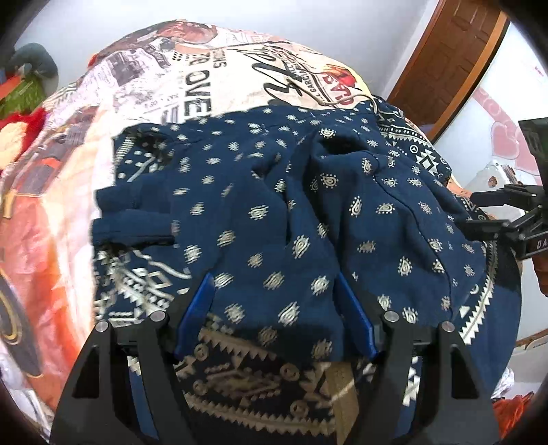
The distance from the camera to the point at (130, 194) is 17.7 cm.
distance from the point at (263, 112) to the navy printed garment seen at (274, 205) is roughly 16.2 cm
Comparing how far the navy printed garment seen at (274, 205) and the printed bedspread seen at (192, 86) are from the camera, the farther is the printed bedspread.
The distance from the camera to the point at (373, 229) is 11.1 cm.
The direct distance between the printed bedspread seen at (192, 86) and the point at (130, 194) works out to 20.6 cm.
